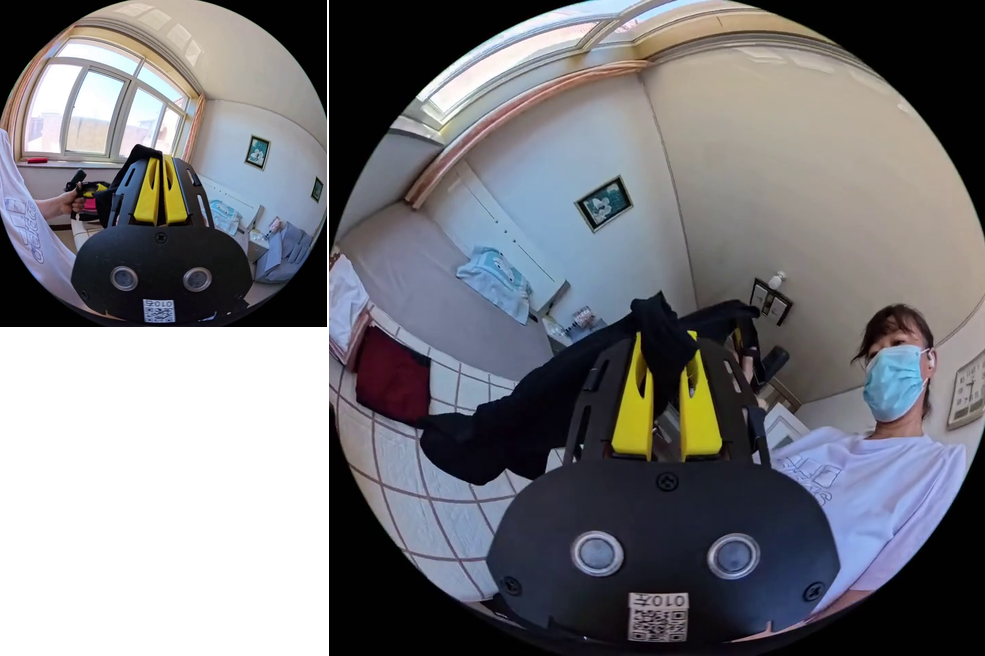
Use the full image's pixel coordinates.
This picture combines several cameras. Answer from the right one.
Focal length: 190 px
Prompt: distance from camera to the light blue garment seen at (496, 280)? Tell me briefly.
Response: 1.36 m from the camera.

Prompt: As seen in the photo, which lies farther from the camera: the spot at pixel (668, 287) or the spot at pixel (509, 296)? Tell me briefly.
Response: It's the spot at pixel (668, 287).

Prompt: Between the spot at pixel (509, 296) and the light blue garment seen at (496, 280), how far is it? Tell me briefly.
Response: ~0.22 m

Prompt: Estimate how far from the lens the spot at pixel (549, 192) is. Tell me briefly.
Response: It's 1.59 m away.

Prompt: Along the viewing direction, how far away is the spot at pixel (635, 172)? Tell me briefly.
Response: 2.01 m, roughly.

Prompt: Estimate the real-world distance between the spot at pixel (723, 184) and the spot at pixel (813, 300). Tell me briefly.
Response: Just about 1.87 m.

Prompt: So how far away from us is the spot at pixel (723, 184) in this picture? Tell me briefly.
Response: 1.86 m or so.

